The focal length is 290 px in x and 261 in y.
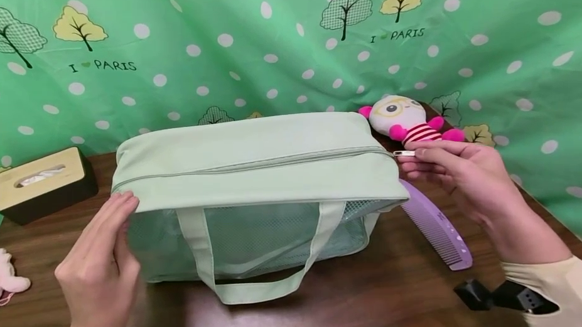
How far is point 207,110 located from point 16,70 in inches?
13.91

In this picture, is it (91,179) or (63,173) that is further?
(91,179)

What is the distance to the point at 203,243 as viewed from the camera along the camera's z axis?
31.9 cm

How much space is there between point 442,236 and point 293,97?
417mm

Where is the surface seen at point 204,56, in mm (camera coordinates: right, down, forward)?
(-167, -230, 541)

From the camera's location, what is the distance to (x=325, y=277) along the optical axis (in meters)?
0.48

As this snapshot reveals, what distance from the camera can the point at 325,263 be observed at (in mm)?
496

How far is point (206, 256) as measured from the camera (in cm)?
33.6

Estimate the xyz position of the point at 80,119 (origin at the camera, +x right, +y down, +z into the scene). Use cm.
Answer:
(-43.4, -10.0, 55.1)

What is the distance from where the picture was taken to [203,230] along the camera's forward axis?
30.3 centimetres

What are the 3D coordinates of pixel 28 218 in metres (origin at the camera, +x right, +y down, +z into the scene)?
(-0.513, 0.123, 0.521)

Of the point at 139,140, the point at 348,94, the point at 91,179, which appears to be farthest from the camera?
the point at 348,94

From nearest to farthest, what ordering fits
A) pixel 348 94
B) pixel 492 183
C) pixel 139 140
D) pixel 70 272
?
pixel 70 272, pixel 492 183, pixel 139 140, pixel 348 94

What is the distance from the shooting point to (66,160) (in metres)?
0.55

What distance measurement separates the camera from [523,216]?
30.6cm

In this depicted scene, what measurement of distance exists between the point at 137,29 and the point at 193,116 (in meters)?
0.24

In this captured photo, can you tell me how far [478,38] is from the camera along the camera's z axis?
0.58m

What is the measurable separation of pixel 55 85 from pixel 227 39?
33.1 cm

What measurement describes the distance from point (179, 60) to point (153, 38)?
6.4 cm

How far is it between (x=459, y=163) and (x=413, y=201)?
0.28m

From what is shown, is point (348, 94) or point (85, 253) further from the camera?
point (348, 94)

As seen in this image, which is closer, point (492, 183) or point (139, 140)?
point (492, 183)

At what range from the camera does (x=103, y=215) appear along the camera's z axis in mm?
260
